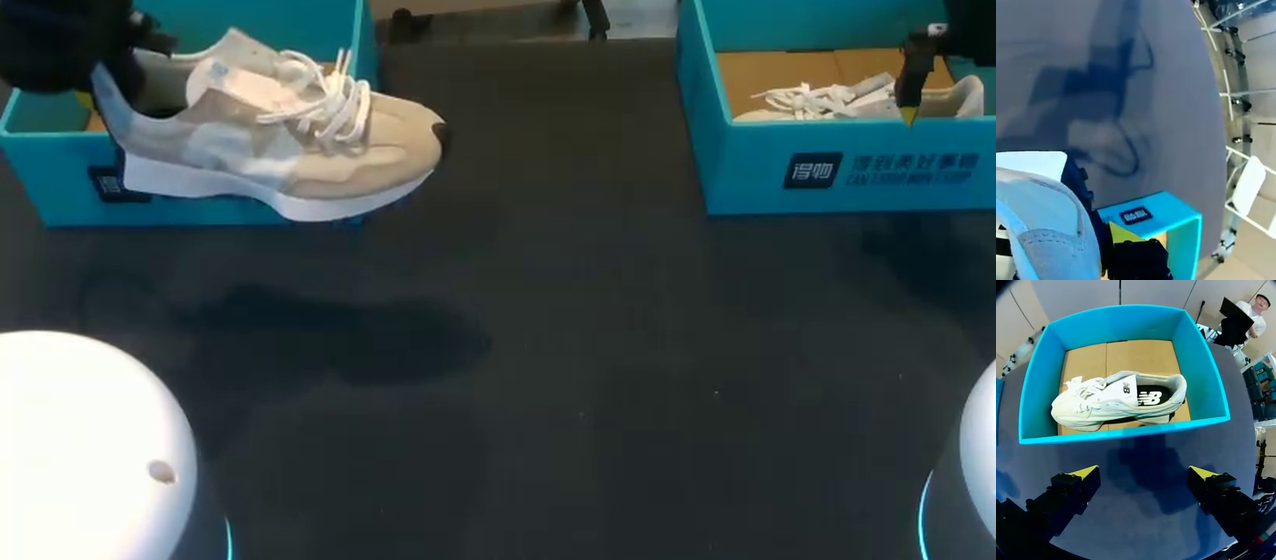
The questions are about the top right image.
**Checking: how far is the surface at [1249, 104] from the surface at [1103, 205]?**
69.2 in

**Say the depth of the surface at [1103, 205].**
15.4 in

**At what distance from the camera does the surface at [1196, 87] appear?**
18.5 in

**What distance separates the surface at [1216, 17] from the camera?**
59.6 in

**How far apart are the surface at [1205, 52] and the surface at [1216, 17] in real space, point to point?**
64.0 in

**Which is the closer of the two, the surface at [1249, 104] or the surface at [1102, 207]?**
The surface at [1102, 207]

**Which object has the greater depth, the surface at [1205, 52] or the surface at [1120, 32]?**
The surface at [1205, 52]

